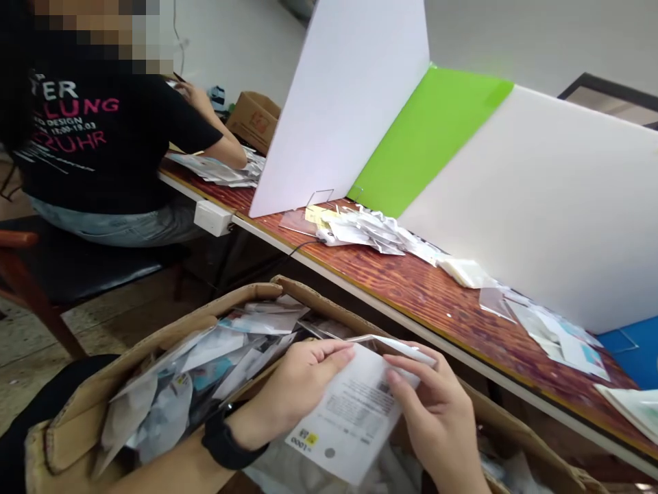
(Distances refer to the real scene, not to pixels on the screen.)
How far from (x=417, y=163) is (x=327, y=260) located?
59.9 centimetres

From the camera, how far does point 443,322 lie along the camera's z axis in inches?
18.23

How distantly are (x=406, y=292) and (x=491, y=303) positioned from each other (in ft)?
1.132

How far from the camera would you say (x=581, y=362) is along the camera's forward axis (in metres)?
0.536

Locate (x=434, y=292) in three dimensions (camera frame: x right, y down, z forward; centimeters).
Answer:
(27.9, 15.8, 56.7)

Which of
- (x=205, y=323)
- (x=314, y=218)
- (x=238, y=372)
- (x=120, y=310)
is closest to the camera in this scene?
(x=238, y=372)

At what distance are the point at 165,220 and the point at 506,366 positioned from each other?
94.4cm

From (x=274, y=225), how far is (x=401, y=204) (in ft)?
1.832

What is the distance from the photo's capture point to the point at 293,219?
23.73 inches

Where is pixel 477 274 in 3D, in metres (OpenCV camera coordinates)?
(0.487, 0.120, 0.704)

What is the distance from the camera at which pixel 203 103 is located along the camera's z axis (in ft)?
1.987

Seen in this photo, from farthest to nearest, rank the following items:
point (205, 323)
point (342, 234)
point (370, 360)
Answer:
point (342, 234)
point (205, 323)
point (370, 360)

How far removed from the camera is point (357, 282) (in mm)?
476

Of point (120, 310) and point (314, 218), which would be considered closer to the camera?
point (314, 218)

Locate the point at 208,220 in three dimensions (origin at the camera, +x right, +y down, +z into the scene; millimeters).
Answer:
(-295, -86, 524)

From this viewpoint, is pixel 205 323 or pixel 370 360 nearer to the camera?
pixel 370 360

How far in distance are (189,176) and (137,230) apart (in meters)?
0.240

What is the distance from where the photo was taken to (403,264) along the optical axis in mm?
637

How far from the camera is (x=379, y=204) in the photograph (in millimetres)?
914

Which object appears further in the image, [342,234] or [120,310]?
[120,310]

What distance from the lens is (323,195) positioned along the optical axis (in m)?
0.759

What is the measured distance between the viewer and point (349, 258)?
1.785ft

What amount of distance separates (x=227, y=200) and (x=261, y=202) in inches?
5.09
